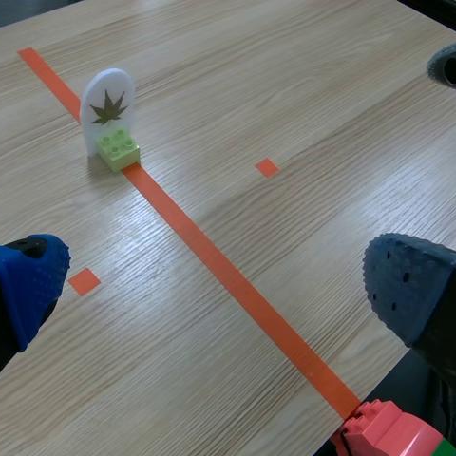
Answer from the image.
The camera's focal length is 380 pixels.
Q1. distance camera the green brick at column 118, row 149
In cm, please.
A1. Somewhere near 36.4 cm.

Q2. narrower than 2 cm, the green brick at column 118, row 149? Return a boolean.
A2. False

